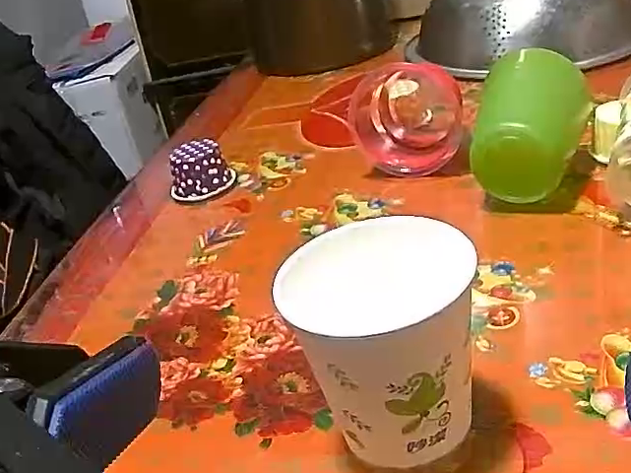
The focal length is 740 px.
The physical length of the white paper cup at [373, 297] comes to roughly 95 millimetres.
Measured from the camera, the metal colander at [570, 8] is 655 millimetres away.
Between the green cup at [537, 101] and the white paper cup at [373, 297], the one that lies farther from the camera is the green cup.
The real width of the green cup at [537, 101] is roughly 64 millimetres.
